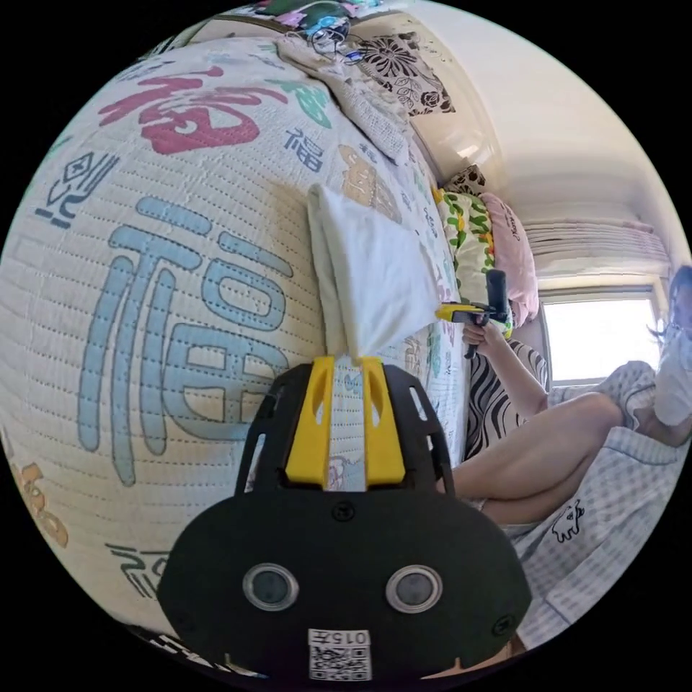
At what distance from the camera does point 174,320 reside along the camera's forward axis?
80 mm

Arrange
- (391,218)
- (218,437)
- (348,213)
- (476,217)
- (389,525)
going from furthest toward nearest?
(476,217), (391,218), (348,213), (218,437), (389,525)

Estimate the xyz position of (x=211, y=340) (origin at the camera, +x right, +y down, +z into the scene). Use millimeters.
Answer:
(-76, -7, 96)

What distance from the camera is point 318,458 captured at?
65mm

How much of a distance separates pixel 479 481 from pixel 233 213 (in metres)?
0.505

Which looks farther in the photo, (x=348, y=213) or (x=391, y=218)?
(x=391, y=218)

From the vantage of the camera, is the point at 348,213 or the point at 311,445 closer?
the point at 311,445

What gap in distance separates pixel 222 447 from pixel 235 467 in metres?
0.015

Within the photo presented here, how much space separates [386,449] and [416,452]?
11 millimetres

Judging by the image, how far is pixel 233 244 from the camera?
0.105 metres

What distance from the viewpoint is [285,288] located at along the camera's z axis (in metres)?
0.136

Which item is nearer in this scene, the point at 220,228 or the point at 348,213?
the point at 220,228

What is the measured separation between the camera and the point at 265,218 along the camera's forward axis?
0.122 meters

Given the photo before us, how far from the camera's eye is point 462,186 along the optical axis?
959 millimetres

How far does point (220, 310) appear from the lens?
0.328ft

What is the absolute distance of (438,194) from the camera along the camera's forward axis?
68.1 cm

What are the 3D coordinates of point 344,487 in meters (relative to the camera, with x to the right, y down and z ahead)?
(-0.005, 0.129, 0.168)

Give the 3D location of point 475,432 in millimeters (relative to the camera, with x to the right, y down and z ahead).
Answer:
(648, 408, 869)

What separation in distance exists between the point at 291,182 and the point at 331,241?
0.078 m

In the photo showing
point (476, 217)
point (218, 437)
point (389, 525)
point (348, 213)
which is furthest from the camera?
point (476, 217)

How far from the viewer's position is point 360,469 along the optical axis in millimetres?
187

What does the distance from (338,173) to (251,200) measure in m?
0.156
